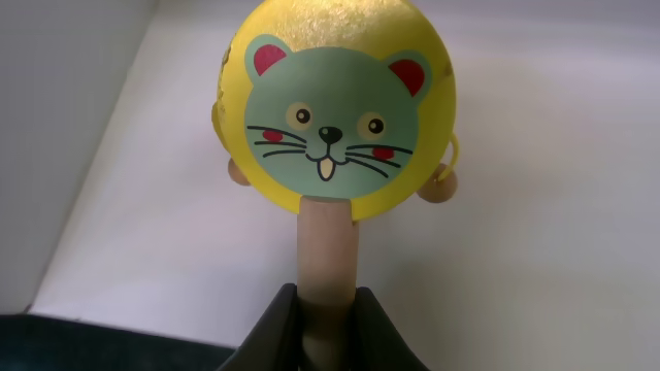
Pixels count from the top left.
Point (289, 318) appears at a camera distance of 7 cm.
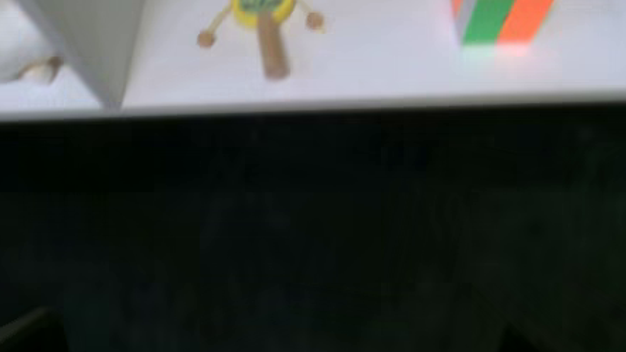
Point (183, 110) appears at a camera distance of 35 cm.
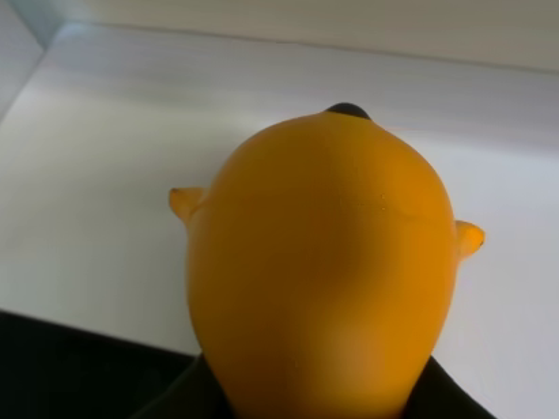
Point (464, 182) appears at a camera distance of 23 cm.
